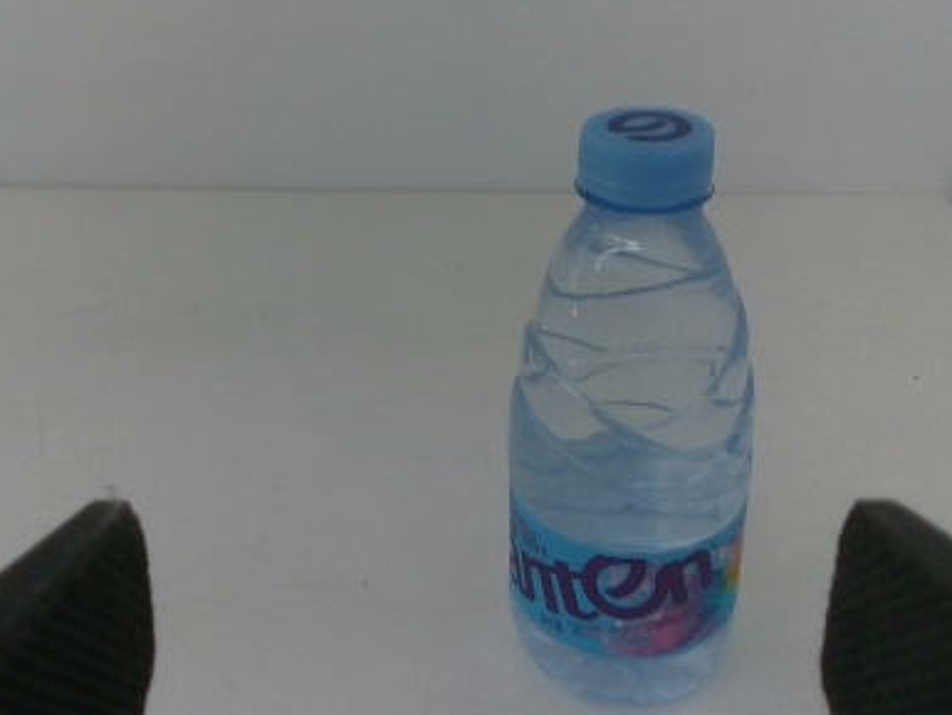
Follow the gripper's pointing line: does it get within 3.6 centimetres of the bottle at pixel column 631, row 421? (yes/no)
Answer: No
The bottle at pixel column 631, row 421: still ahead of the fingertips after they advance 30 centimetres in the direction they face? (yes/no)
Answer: No
